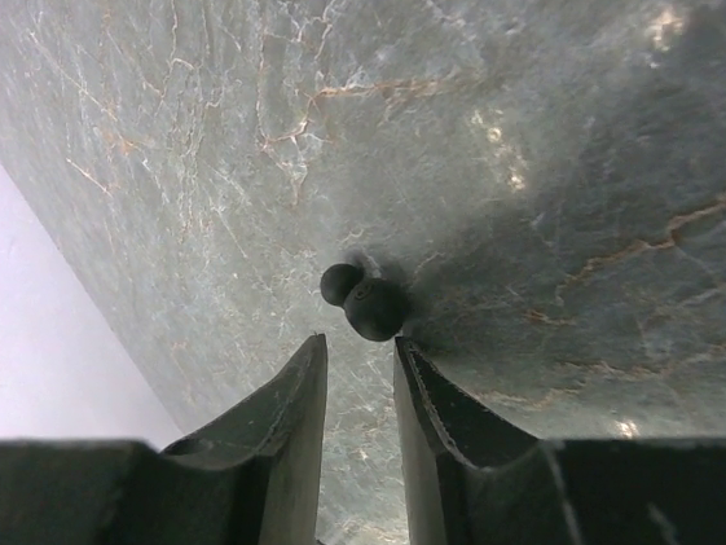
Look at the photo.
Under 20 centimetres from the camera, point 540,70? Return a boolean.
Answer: True
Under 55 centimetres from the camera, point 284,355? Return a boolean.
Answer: True
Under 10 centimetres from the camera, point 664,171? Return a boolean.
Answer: True
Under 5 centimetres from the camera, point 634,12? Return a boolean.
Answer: False
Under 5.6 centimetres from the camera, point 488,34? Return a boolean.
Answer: False
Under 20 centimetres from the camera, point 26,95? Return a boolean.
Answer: False
